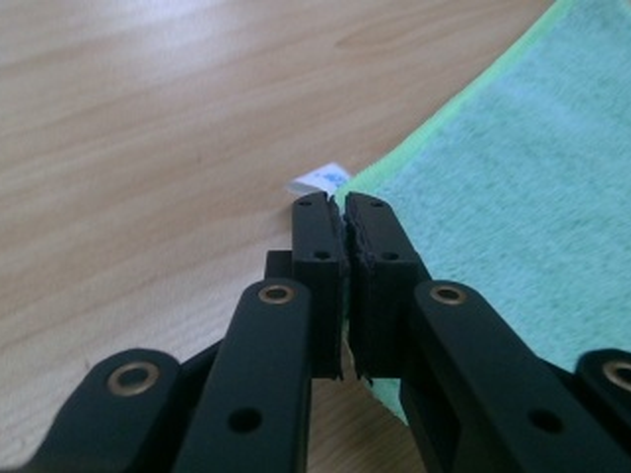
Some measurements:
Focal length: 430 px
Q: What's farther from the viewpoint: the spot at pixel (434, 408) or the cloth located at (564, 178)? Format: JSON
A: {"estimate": "cloth located at (564, 178)"}
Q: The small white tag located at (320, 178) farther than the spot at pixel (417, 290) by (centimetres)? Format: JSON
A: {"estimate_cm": 8}
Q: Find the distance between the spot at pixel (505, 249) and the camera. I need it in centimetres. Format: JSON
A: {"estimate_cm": 15}
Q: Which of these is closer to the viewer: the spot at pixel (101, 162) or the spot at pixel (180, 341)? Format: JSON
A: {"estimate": "spot at pixel (180, 341)"}
